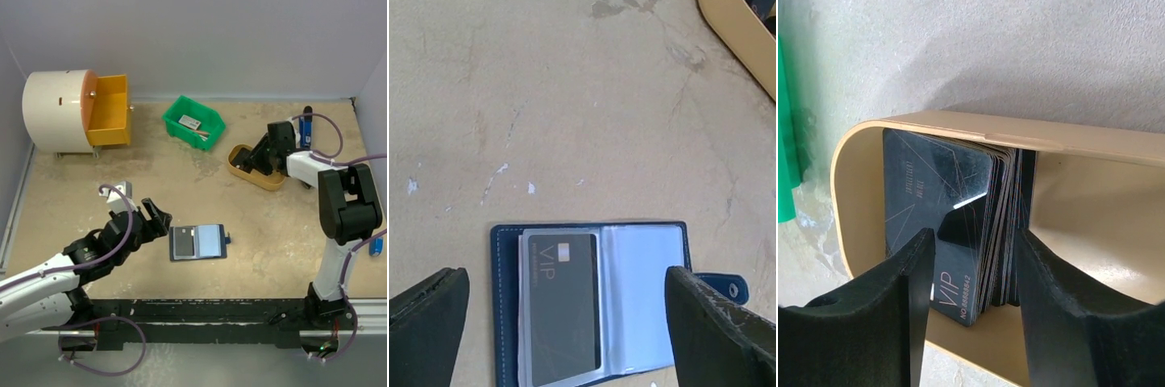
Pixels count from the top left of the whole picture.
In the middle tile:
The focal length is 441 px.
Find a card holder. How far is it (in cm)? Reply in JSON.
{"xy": [505, 342], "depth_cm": 24.5}
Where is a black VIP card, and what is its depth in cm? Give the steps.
Location: (562, 306)
Opposite edges: (561, 233), (567, 378)
Size in pixels = √((567 - 561)² + (378 - 233)²) = 145 px
Real size ≈ 8.6 cm
Distance = focal length · real size / size in pixels = 441 · 8.6 / 145 = 26.2 cm
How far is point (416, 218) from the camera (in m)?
0.234
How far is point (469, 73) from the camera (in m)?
0.260
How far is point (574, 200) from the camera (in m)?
0.290
